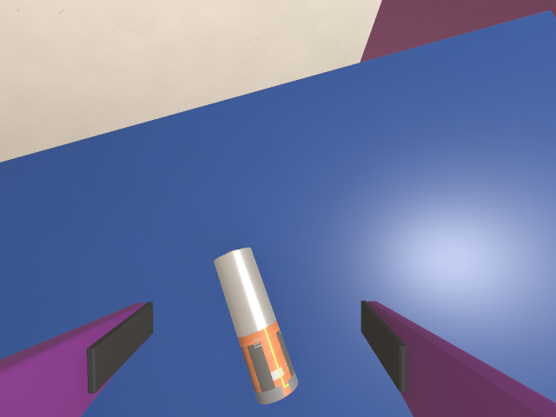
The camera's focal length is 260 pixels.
pixel <434, 35> to the battery @ <255, 326> depth separation	1.208 metres.
camera range to pixel <150, 70>	0.377 metres.
range to pixel <222, 316>	0.143 metres.
